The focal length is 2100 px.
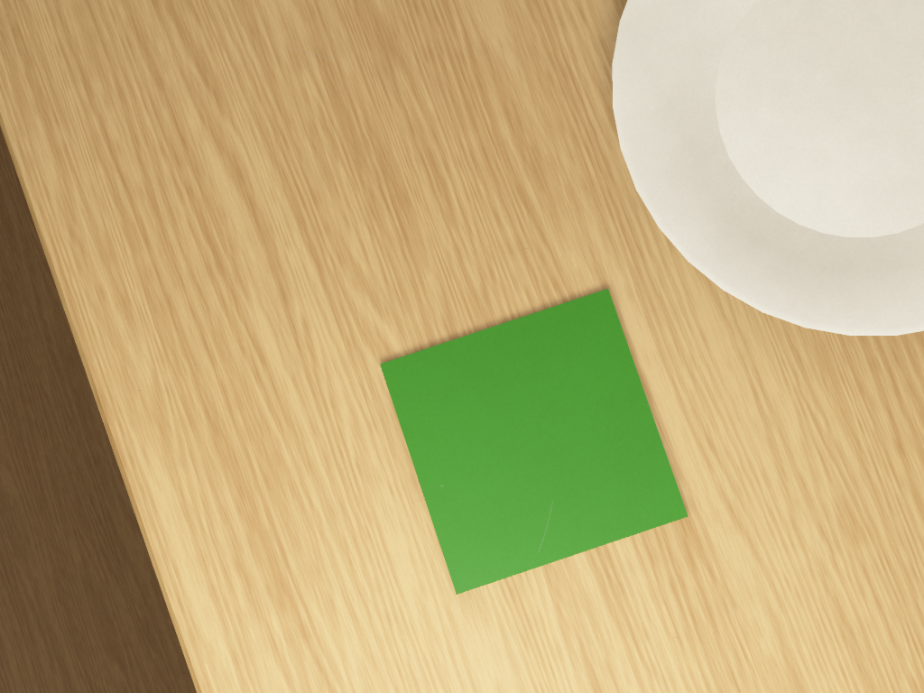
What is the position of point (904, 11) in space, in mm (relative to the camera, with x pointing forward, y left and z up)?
(839, -177, 134)

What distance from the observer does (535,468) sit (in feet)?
2.668

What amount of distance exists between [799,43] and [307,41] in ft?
0.647

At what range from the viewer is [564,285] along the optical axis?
82.7 cm

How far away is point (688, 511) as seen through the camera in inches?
32.00

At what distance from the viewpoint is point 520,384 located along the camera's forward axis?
2.684 feet

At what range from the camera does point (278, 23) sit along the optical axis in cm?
84.4

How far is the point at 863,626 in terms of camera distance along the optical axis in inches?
31.72

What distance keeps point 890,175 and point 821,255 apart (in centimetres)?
4.4

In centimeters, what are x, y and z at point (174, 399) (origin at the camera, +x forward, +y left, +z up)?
(82.1, 11.2, -2.1)

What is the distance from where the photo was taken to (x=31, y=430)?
4.836 ft

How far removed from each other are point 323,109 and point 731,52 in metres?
0.164

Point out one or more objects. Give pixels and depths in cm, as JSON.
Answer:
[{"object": "tile", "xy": [532, 441], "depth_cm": 81.5}]

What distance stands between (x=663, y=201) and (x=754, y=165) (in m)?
0.046

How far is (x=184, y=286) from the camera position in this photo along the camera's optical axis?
828 millimetres
